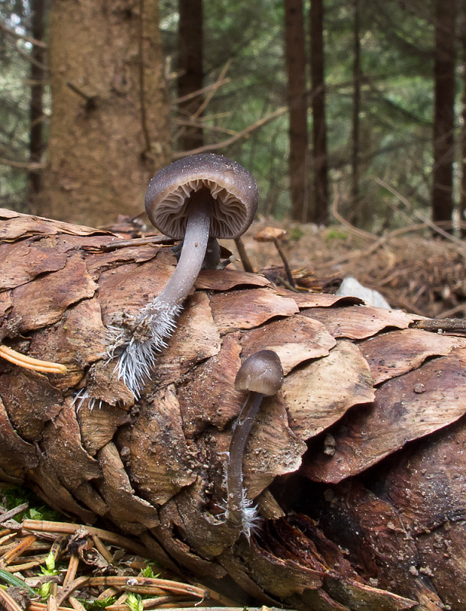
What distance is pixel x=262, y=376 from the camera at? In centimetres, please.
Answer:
About 7.1 centimetres
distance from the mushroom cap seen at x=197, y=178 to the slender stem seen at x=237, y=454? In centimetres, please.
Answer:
About 3.2 centimetres
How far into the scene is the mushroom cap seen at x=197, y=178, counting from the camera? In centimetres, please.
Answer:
About 8.0 centimetres
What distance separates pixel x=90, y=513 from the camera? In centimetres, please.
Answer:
About 8.1 centimetres
